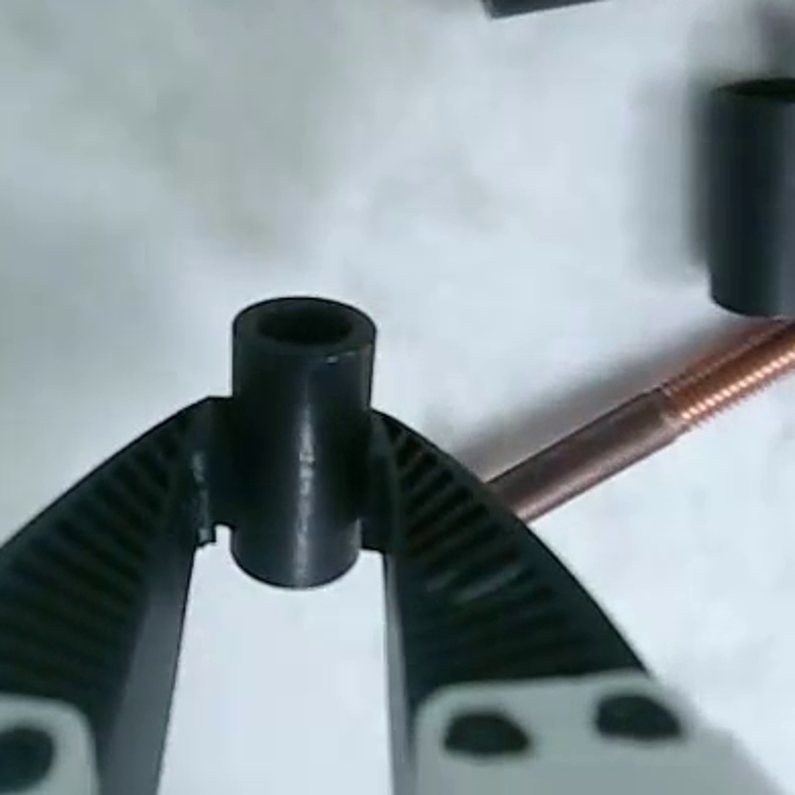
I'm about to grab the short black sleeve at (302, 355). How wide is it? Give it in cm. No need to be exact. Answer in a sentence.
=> I'd say 2cm.
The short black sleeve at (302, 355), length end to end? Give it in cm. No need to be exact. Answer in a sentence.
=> It measures roughly 4cm.
